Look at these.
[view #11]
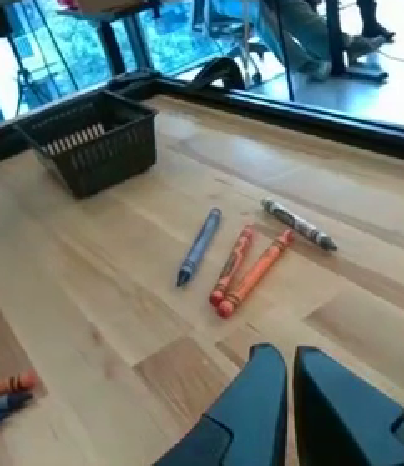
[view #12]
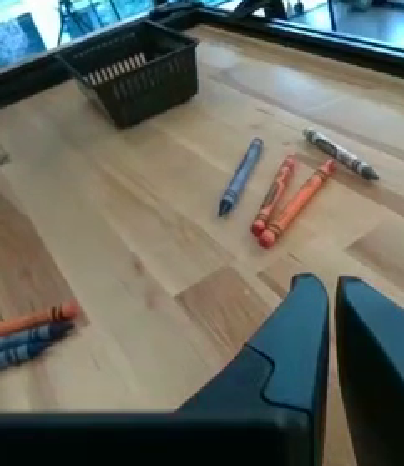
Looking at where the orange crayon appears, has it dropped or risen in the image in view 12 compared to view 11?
Risen.
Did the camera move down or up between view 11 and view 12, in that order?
Down.
